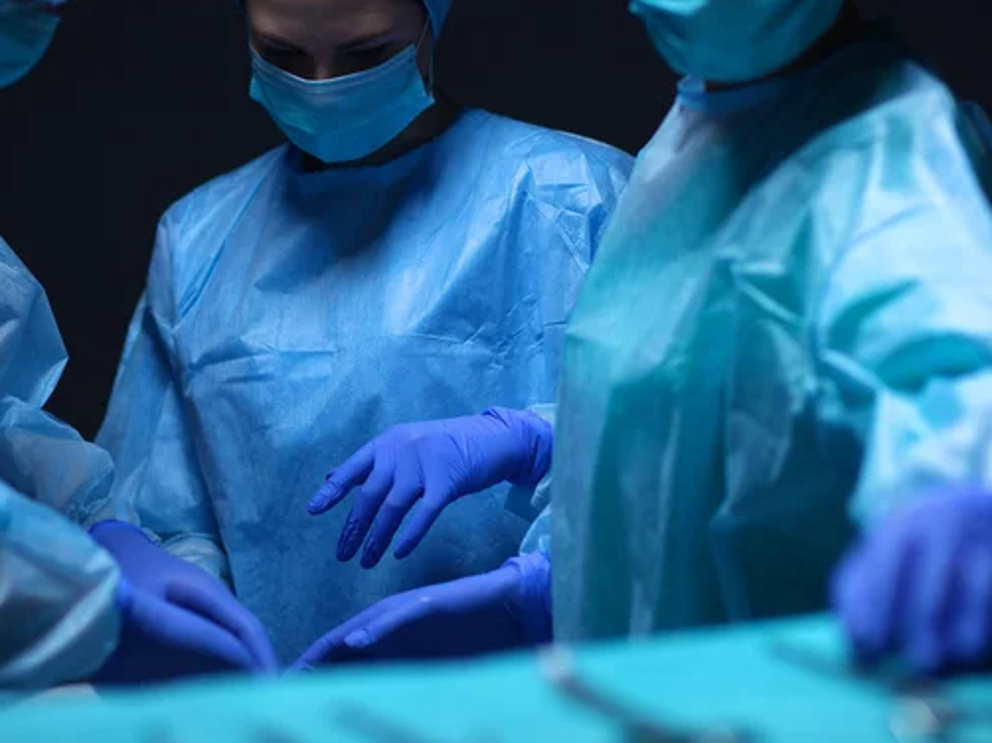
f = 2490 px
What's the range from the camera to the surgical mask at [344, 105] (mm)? 2065 mm
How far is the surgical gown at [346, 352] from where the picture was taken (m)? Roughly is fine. 2.06 m
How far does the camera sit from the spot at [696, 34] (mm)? 1571 mm
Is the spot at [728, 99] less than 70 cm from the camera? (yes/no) No
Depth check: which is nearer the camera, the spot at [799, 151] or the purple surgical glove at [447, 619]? The spot at [799, 151]
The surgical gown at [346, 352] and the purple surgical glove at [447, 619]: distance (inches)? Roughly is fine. 10 in
